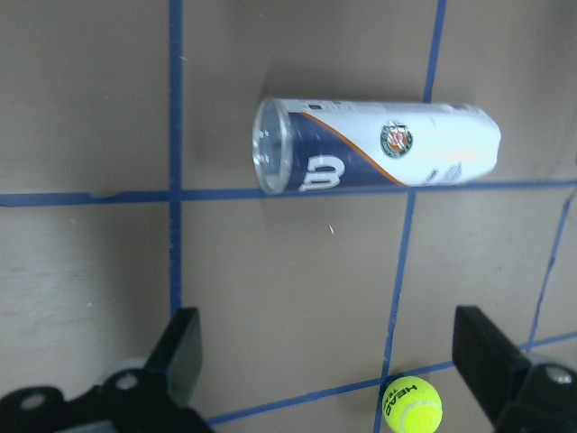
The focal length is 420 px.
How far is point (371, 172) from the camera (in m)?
0.333
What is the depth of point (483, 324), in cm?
12.8
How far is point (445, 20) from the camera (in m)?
0.398
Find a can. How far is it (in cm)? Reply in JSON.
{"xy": [311, 144], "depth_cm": 30.4}
